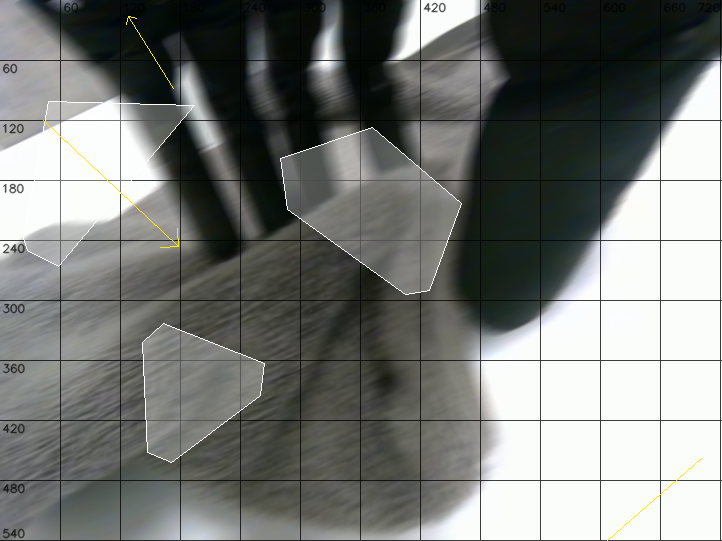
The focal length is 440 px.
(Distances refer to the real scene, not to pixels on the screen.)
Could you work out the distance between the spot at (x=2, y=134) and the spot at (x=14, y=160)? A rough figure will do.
6 centimetres.
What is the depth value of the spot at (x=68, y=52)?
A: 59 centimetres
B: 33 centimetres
A
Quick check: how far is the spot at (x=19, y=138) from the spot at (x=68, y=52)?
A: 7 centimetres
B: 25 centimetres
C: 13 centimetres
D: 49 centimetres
C
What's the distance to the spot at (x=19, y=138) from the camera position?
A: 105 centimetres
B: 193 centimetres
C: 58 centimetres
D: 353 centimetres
C
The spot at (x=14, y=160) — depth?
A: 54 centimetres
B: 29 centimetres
A
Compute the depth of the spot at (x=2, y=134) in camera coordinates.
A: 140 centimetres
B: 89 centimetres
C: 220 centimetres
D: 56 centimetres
D
